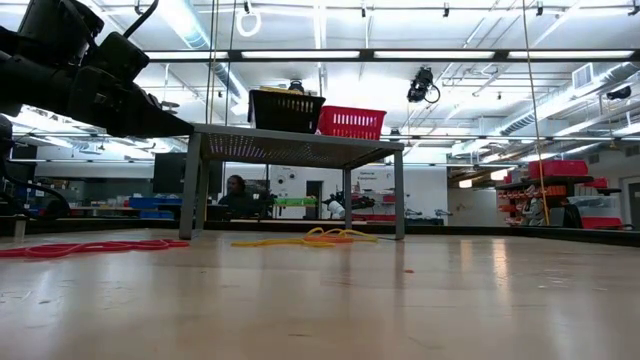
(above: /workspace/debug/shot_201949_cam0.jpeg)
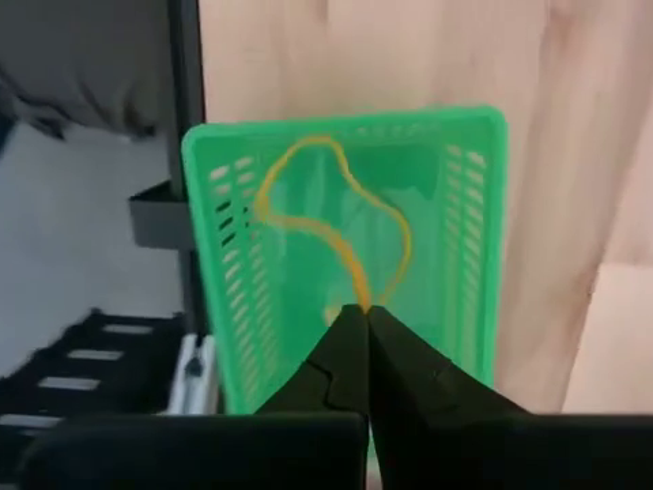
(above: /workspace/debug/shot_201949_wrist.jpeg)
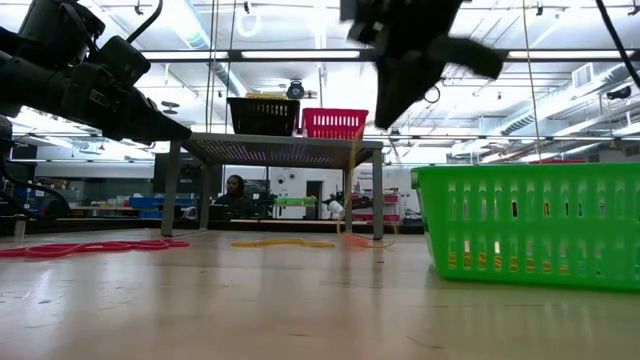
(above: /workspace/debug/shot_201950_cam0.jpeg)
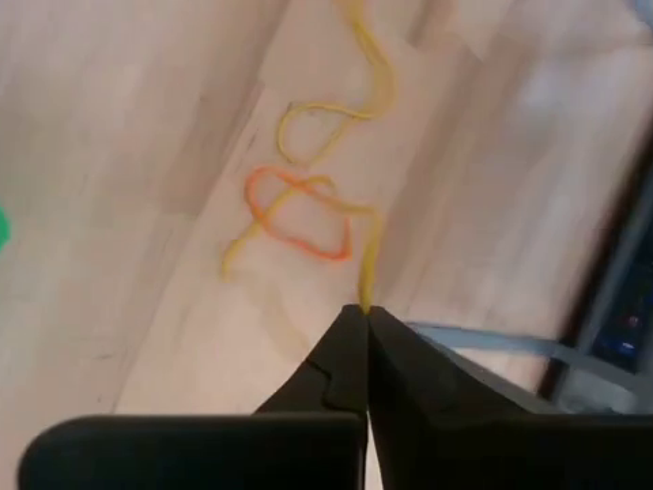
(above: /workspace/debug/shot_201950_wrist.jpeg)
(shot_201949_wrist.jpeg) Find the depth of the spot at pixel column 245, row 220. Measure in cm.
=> 20.4
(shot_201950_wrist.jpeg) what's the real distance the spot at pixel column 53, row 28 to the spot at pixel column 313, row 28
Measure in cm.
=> 11.4
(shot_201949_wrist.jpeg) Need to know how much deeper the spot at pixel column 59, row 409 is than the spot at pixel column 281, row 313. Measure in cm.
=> 8.9
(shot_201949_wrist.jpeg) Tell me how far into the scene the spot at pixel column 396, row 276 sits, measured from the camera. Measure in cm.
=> 22.7
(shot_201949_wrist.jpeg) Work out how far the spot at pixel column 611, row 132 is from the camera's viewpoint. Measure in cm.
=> 19.7
